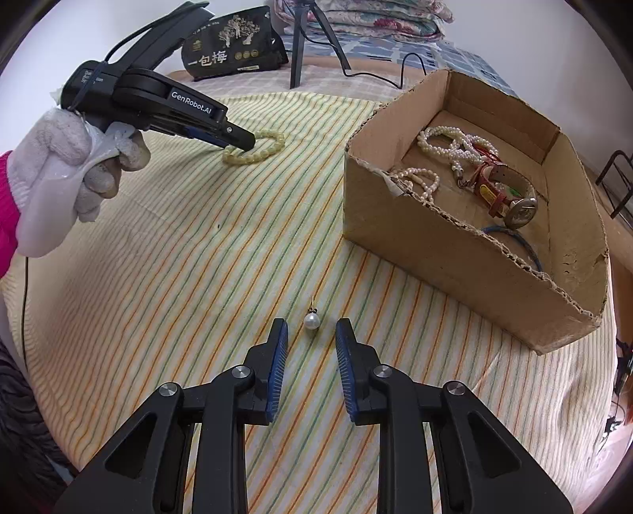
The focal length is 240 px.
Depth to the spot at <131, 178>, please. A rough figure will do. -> approx. 22 centimetres
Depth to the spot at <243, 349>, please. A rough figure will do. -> approx. 12 centimetres
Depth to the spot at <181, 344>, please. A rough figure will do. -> approx. 13 centimetres
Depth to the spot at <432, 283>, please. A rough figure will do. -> approx. 13 centimetres
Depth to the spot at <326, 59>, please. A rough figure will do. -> approx. 37 centimetres
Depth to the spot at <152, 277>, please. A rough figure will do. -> approx. 15 centimetres
